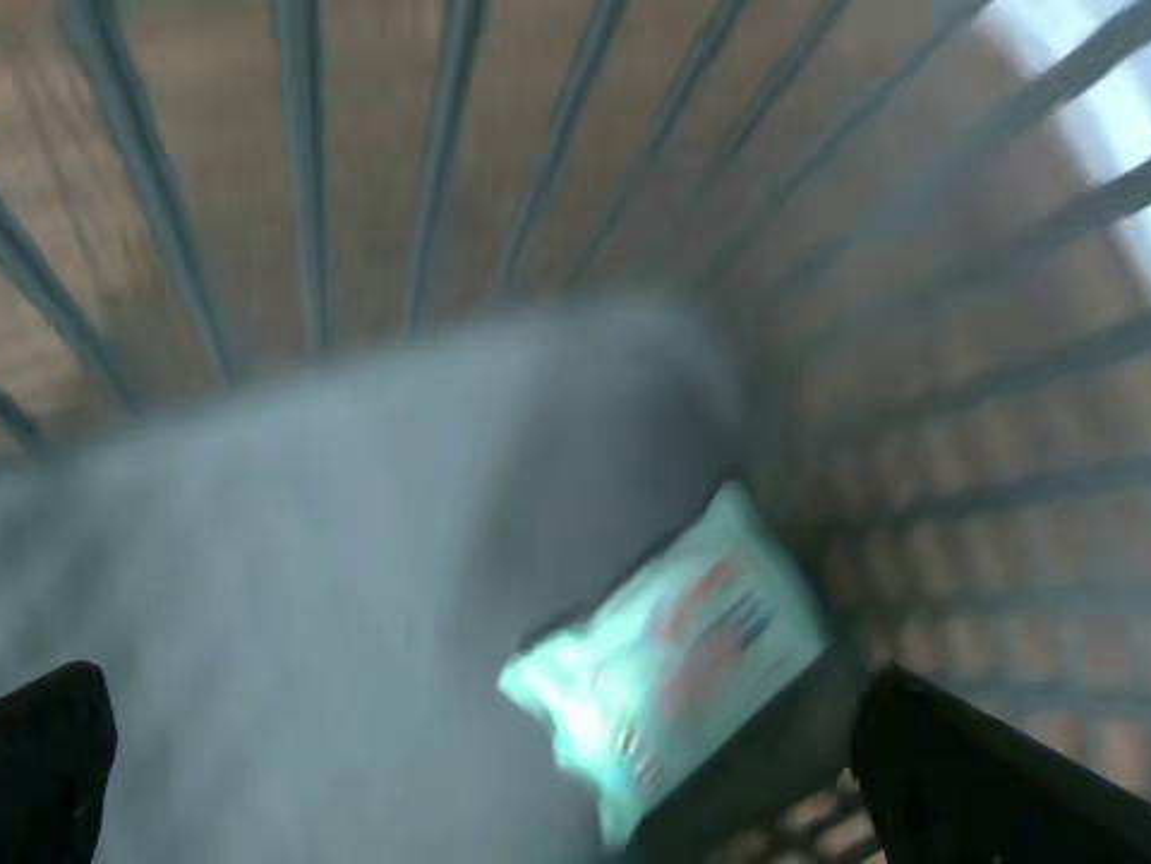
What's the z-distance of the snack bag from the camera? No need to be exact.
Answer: 30 centimeters
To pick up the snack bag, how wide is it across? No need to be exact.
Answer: 7 centimeters
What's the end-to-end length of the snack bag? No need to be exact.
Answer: 13 centimeters
